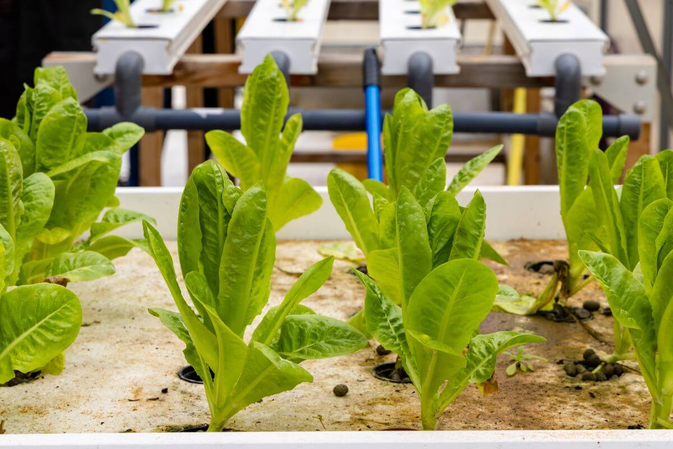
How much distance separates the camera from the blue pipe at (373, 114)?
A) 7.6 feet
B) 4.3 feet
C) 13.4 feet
A
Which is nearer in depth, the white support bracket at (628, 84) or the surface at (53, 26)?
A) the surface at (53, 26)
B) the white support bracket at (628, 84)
B
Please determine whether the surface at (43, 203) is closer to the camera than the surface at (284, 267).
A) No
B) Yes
B
